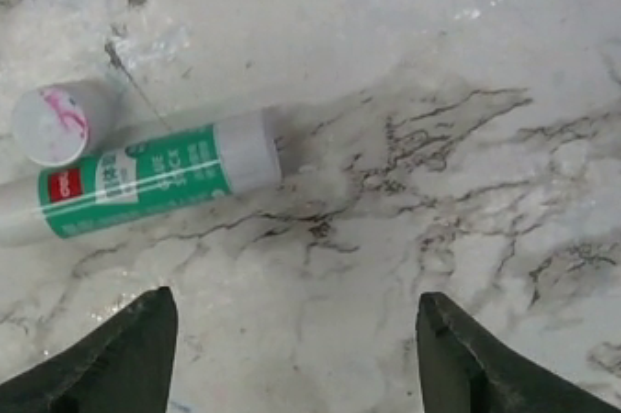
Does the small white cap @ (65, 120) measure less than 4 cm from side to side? Yes.
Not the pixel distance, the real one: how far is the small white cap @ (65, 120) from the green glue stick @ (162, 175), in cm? 2.7 cm
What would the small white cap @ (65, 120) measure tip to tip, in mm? around 28 mm
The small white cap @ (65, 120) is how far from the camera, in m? Depth: 0.176 m.
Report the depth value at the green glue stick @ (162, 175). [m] Roughly 0.180 m.
